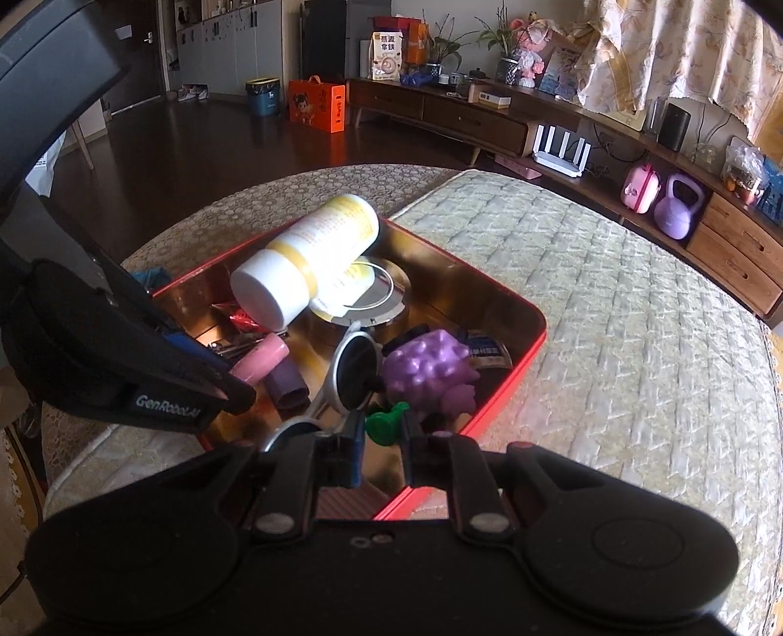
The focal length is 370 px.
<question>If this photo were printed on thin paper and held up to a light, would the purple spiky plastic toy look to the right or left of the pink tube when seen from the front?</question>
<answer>right</answer>
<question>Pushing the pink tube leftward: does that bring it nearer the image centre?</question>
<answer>no</answer>
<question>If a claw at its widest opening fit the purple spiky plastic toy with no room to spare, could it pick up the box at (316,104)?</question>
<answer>no</answer>
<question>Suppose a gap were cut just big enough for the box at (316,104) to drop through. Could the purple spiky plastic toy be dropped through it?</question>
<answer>yes</answer>
